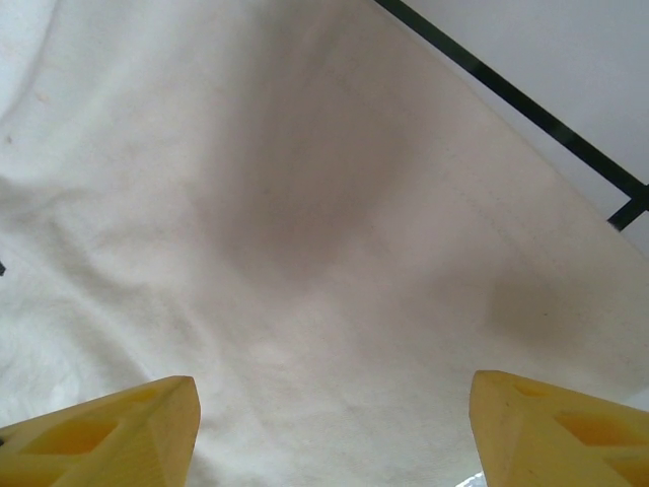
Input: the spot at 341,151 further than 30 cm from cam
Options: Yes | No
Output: No
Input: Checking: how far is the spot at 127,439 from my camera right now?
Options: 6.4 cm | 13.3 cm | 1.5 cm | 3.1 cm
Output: 6.4 cm
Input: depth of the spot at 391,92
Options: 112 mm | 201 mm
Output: 112 mm
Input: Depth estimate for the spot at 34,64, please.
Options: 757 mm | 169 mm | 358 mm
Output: 169 mm
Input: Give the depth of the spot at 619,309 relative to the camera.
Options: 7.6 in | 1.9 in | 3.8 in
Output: 3.8 in
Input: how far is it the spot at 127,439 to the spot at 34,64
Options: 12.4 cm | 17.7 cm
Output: 17.7 cm
